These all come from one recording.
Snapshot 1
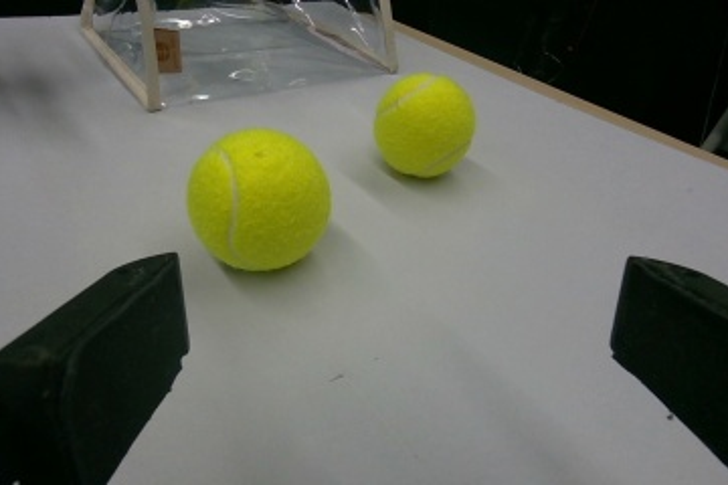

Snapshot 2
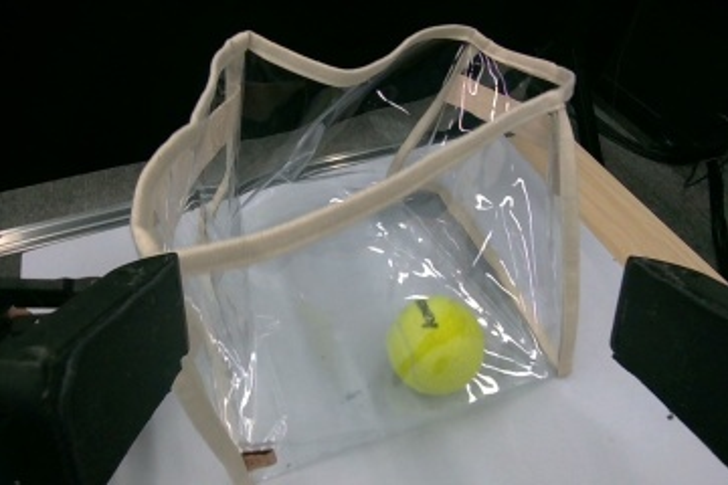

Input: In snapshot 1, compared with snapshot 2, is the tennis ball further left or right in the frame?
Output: Left
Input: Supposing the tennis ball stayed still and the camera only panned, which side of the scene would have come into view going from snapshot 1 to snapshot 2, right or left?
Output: Left
